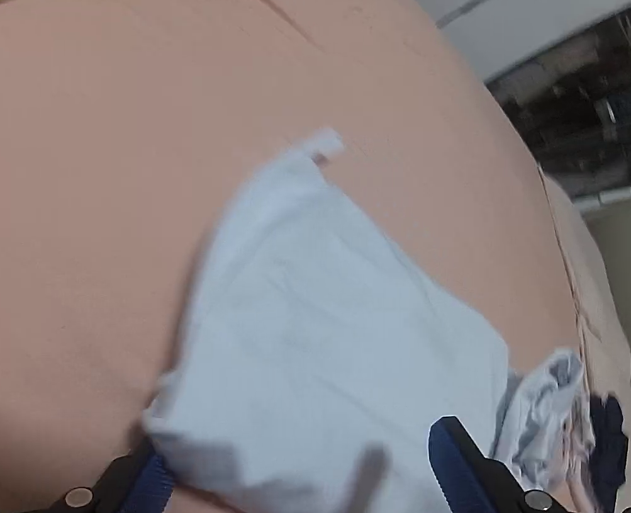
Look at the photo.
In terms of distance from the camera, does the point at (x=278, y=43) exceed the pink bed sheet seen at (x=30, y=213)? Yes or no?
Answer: yes
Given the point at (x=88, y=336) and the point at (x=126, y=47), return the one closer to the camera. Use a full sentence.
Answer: The nearer to the camera, of the point at (x=88, y=336) and the point at (x=126, y=47), is the point at (x=88, y=336).
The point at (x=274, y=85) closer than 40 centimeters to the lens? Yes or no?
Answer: yes
